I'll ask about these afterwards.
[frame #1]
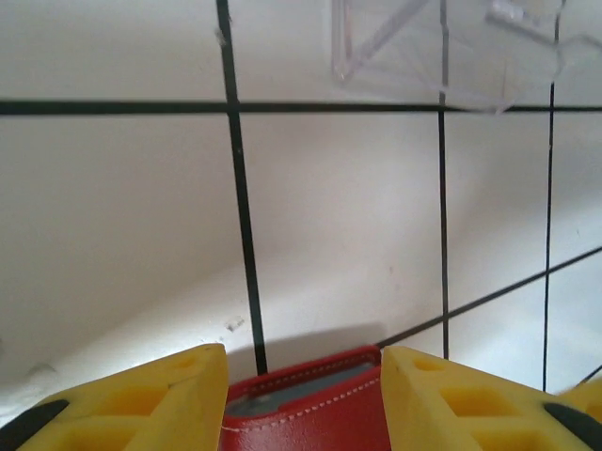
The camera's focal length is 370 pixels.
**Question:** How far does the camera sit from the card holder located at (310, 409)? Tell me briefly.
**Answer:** The camera is 5 in from the card holder located at (310, 409).

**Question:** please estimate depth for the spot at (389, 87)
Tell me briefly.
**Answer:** Approximately 6 in.

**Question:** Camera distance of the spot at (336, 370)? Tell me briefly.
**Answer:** 6 in from the camera.

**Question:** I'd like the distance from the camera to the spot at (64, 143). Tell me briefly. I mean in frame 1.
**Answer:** It's about 4 in away.

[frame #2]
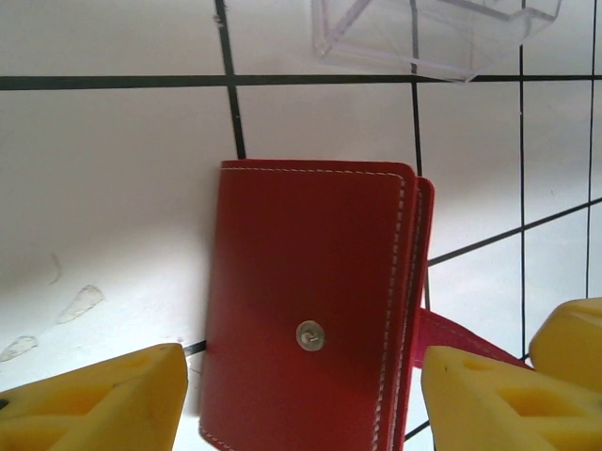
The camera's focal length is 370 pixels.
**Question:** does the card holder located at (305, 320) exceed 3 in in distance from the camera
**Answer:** yes

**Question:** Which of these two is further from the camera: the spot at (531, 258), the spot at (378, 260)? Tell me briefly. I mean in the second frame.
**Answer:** The more distant is the spot at (531, 258).

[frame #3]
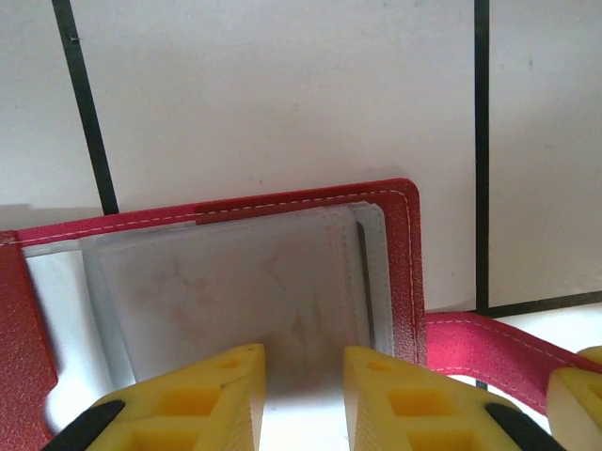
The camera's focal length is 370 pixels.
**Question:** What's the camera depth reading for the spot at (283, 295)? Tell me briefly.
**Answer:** 4 in, roughly.

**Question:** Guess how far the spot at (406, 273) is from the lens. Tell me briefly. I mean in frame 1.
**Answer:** That's 7 in.

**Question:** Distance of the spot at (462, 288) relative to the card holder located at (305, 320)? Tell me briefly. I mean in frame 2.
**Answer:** roughly 6 in

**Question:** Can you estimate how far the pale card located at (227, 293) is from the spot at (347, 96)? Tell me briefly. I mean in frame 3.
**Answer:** They're about 2 in apart.

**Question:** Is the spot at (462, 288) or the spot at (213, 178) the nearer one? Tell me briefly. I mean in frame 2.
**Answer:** Closer: the spot at (213, 178)

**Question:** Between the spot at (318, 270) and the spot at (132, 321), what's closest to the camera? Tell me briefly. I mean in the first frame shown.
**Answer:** The spot at (132, 321) is closest.

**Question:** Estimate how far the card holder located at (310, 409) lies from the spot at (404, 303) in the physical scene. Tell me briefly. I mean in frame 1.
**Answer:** Roughly 3 in.

